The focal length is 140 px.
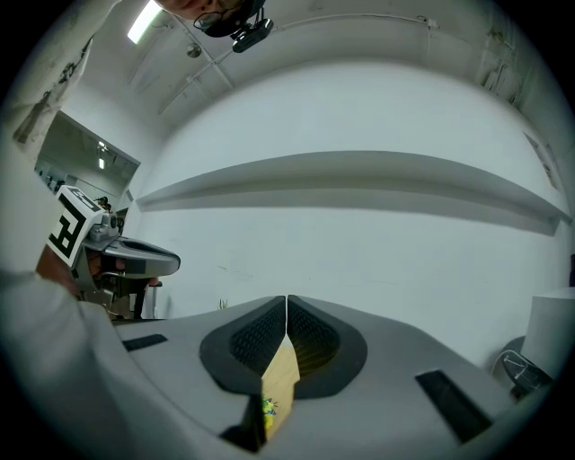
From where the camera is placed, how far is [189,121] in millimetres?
1423

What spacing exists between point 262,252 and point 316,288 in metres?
0.28

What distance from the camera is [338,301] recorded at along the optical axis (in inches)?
17.62

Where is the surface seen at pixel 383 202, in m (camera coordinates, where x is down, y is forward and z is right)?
(-0.105, 0.488, 0.401)

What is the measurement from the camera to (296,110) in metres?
0.60

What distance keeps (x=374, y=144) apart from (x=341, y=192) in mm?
236

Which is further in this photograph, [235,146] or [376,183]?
[235,146]

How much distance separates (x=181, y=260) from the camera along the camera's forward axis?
2.672ft

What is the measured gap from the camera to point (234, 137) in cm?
70.6

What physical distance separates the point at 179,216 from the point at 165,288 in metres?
0.61

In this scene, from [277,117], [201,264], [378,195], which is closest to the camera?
[378,195]

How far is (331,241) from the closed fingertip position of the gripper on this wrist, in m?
0.45

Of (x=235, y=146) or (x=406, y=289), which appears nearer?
(x=406, y=289)

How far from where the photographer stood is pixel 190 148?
0.94 metres

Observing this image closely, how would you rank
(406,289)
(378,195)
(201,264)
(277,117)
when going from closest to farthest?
(406,289) → (378,195) → (277,117) → (201,264)

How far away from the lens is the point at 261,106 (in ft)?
2.45

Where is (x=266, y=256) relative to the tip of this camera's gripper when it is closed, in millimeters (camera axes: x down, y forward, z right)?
(77, 492, -84)

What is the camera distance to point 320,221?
560mm

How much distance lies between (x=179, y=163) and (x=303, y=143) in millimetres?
1134

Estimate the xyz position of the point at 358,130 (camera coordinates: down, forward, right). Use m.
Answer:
(-0.390, 0.438, 0.287)

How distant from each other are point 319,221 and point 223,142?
77.4cm

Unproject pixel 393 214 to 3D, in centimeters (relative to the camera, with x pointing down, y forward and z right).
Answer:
(-5.4, 46.2, 42.9)

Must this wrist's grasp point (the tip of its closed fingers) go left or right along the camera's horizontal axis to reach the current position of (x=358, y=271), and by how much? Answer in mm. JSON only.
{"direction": "right", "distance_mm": 275}

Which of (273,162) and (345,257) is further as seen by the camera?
(273,162)

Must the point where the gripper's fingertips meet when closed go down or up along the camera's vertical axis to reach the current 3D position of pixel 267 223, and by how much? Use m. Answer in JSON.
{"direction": "up", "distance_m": 0.075}

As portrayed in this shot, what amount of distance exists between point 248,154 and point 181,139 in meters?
1.39

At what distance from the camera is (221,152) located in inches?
27.68
